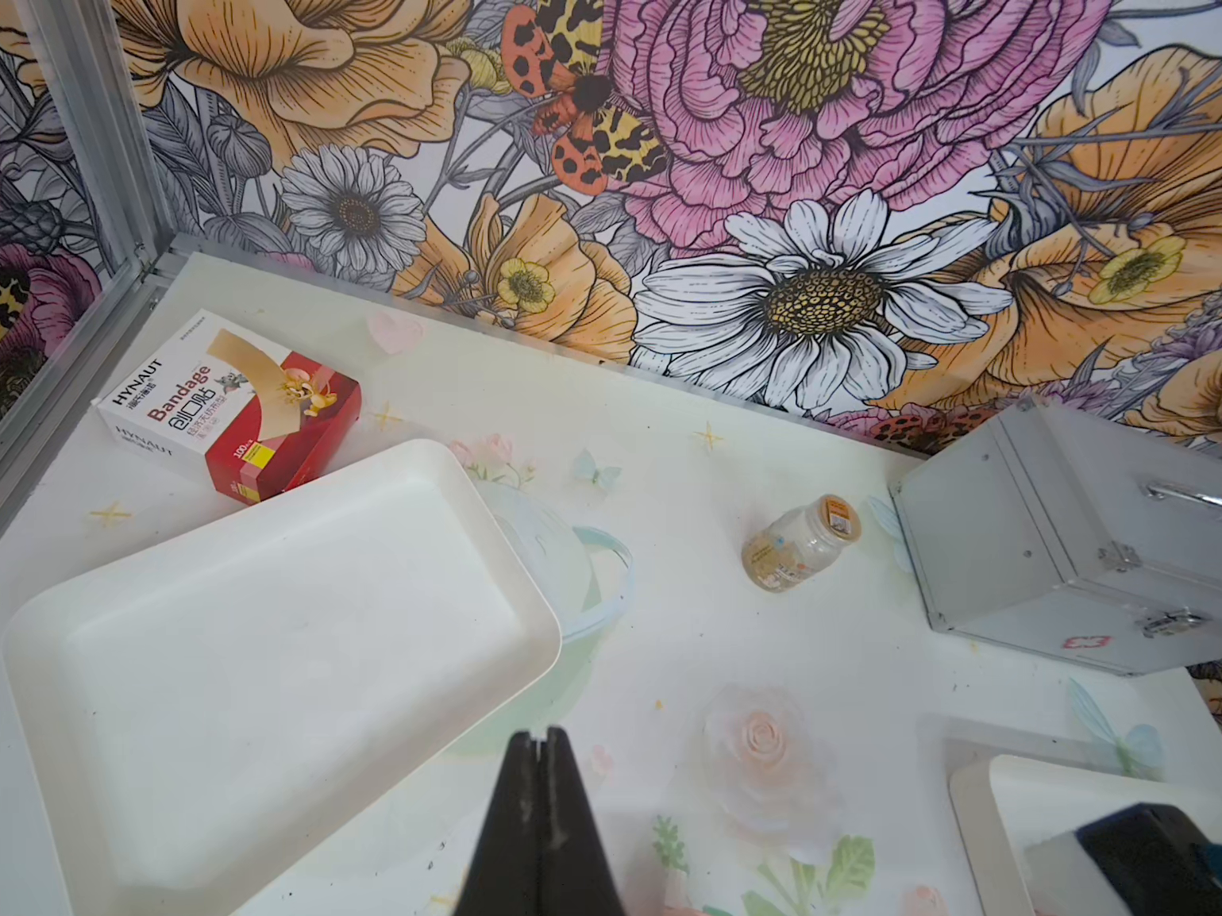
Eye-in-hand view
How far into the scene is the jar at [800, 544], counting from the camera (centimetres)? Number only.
43.7
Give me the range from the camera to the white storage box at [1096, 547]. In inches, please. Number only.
16.0
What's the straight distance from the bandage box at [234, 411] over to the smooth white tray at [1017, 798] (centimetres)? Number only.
68.5
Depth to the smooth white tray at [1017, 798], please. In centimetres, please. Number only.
44.7
